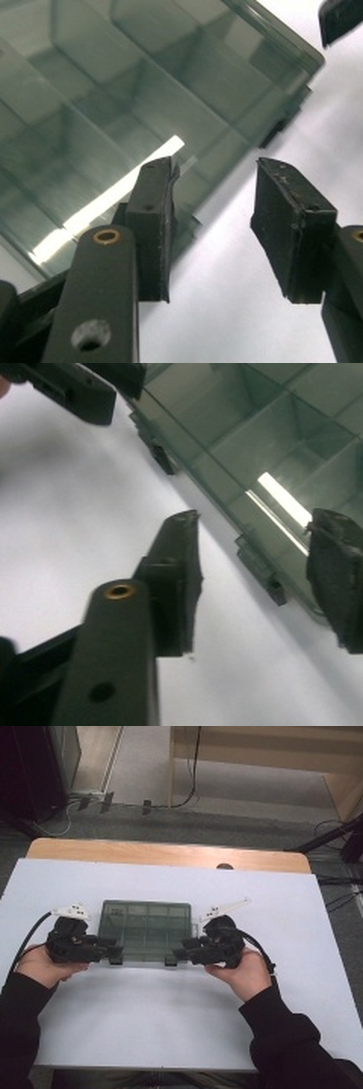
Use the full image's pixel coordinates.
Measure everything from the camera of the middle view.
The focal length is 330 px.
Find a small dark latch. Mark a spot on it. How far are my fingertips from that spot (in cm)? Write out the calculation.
Where the fingertips would meet: at (256, 563), depth ≈ 11.2 cm
Small dark latch: at (259, 569), depth ≈ 14.1 cm
Ahead = object depth - fingertip depth = 14.1 - 11.2 = 2.9 cm
Right of the fingertips ≈ 0.3 cm
Down from the fingertips ≈ 0.4 cm
Distance = sqrt(ahead^2 + right^2 + down^2) = sqrt(2.9^2 + 0.3^2 + 0.4^2) = 2.9 cm
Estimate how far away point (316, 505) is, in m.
0.159
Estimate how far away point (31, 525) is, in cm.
25.2
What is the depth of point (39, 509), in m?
0.257
